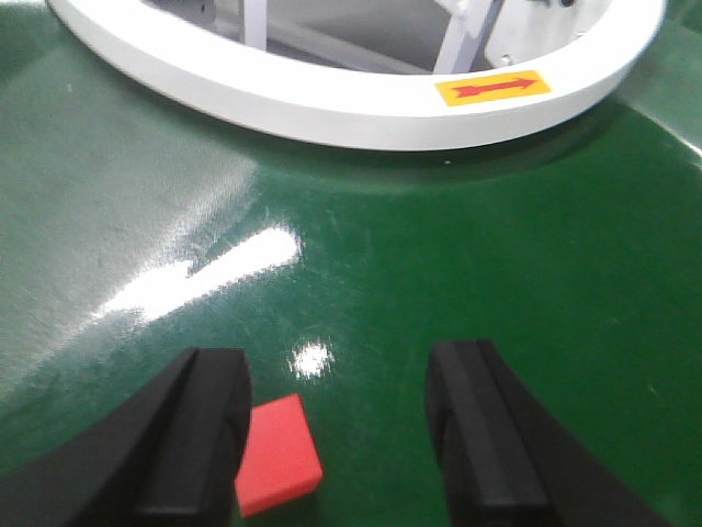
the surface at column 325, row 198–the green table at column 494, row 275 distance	11.7 cm
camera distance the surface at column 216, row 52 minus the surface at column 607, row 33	-7.7 cm
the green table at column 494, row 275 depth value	33.5 cm
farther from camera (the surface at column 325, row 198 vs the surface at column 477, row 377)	The surface at column 325, row 198
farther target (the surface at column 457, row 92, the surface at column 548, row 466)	The surface at column 457, row 92
